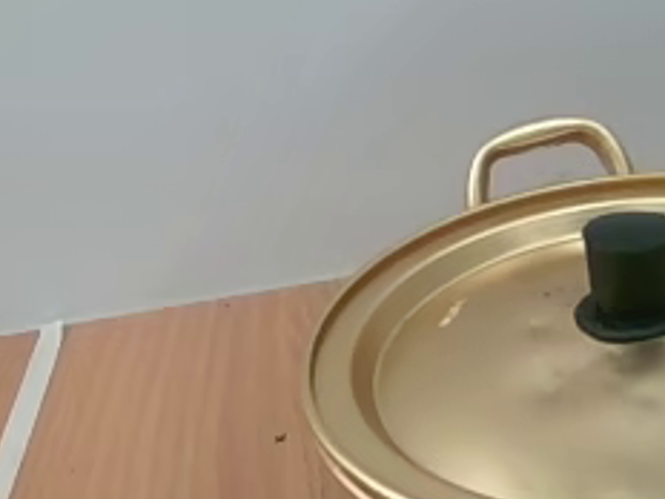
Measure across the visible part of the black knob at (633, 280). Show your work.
Physical size ≈ 3.0 cm
Edges: (633, 213), (633, 339)
Apparent size = 339 - 213 = 126 px
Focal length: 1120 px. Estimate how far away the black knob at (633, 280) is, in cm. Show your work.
Depth = focal length * physical size / apparent size = 1120 * 3.0 / 126 = 26.7 cm
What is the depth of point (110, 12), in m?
0.430
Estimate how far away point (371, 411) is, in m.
0.275
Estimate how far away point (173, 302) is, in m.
0.499
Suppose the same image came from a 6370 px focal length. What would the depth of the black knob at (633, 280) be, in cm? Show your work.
Depth = focal length * physical size / apparent size = 6370 * 3.0 / 126 = 151.7 cm
